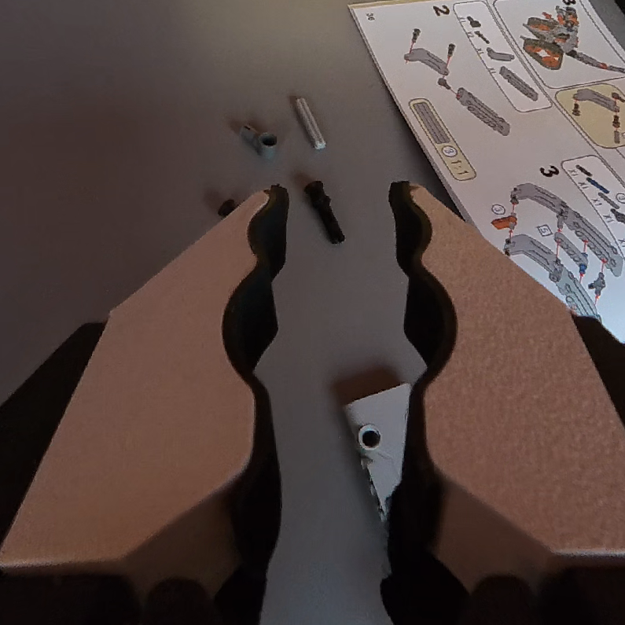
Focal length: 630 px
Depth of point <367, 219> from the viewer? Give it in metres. 0.23 m.
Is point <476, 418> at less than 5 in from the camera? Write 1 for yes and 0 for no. 1
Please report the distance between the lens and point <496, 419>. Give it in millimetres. 79 mm.
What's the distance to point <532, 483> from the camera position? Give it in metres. 0.07 m.
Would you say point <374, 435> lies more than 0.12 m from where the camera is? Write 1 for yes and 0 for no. 1
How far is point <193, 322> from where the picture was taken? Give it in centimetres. 10 cm.
